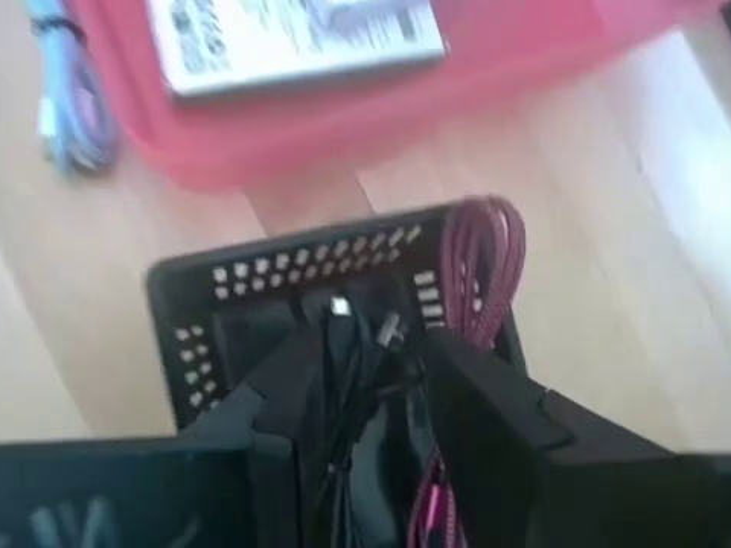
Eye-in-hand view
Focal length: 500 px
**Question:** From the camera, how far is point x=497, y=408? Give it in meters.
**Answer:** Roughly 0.072 m.

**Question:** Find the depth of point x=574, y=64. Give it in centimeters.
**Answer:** Roughly 23.8 cm.

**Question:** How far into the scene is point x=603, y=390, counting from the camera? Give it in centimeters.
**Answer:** Roughly 24.0 cm.

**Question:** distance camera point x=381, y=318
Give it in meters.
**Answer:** Roughly 0.195 m.

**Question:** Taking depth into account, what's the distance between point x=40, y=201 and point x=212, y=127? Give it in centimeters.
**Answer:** Roughly 7.0 cm.

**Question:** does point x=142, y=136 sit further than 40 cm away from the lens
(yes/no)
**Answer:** No.

